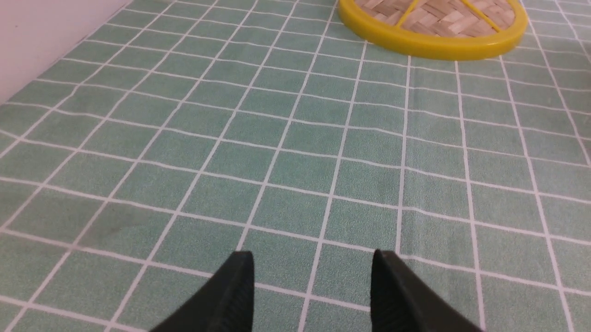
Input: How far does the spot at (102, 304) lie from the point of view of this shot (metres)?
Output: 0.228 metres
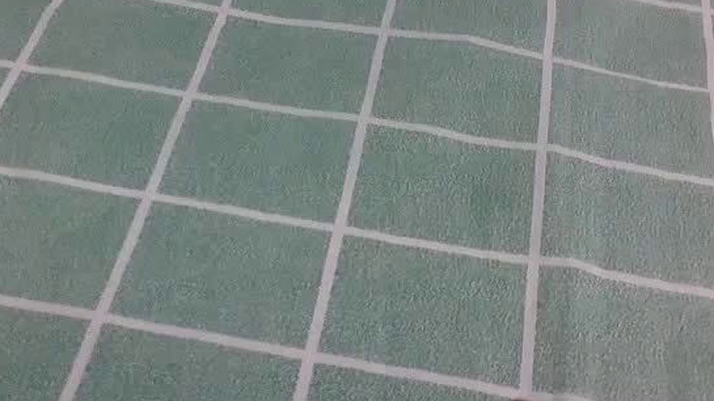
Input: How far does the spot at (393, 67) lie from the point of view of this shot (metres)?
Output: 0.341 metres
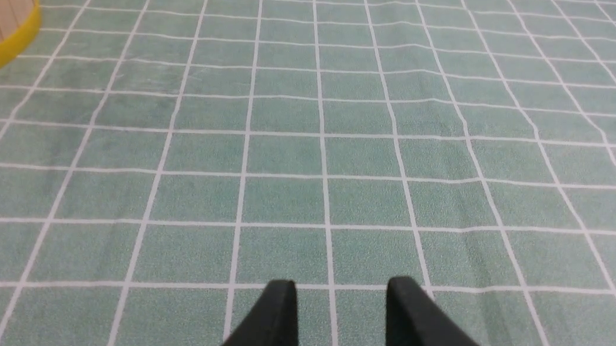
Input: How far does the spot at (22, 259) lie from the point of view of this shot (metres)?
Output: 0.260 metres
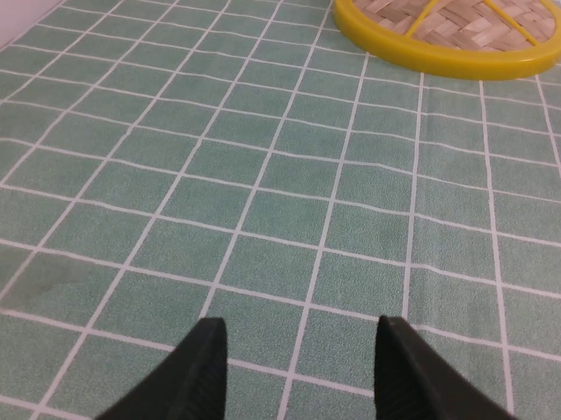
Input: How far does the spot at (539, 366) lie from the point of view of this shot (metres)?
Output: 0.250 metres
